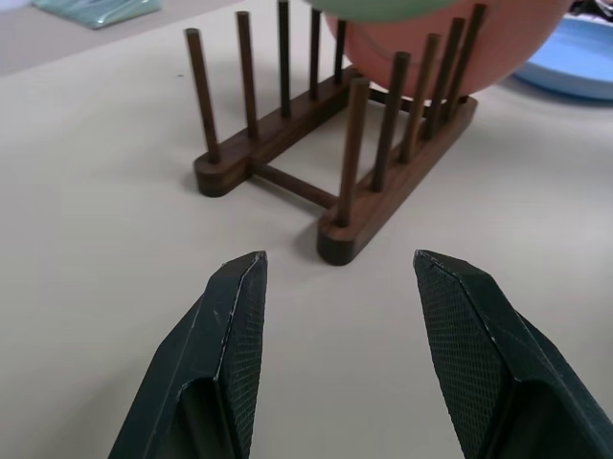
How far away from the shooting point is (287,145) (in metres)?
0.284

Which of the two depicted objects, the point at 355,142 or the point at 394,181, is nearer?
the point at 355,142

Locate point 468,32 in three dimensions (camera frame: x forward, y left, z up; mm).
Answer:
(249, -108, 134)

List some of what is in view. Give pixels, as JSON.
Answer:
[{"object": "pink plate", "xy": [517, 38]}]

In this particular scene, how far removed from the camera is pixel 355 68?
1.098 feet

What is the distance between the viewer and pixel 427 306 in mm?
97

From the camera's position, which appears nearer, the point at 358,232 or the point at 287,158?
the point at 358,232

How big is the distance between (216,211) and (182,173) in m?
0.048

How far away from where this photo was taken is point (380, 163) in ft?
0.692

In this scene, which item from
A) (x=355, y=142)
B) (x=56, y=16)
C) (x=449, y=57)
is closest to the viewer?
(x=355, y=142)

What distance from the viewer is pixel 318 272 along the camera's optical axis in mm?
204

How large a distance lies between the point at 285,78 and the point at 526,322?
240 mm

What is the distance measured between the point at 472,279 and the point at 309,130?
245 mm

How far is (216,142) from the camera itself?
23.3 cm

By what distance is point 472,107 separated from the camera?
31.5 cm

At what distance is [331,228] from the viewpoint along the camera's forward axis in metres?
0.202

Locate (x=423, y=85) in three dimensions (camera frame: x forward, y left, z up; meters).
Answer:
(0.210, -0.066, 0.082)

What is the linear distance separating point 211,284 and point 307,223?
154mm
